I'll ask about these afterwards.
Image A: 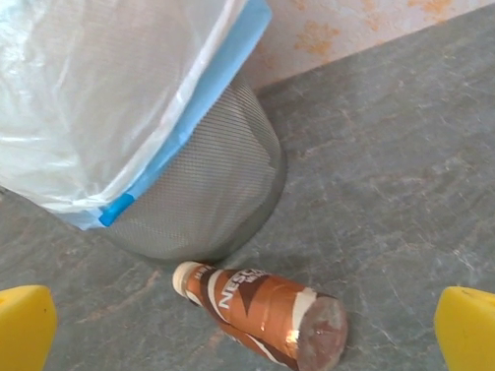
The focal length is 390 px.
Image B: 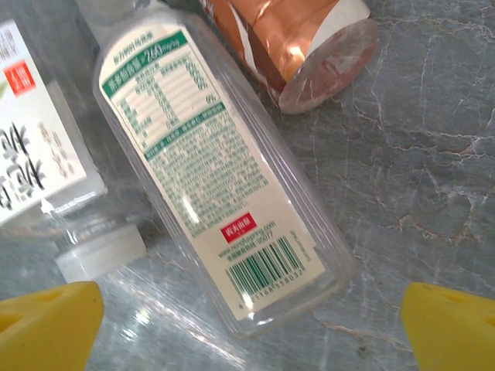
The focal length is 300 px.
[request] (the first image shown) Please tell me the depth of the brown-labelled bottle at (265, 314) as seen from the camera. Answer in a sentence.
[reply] Looking through the camera, the brown-labelled bottle at (265, 314) is about 25.3 centimetres away.
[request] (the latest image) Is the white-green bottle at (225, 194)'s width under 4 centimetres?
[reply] No.
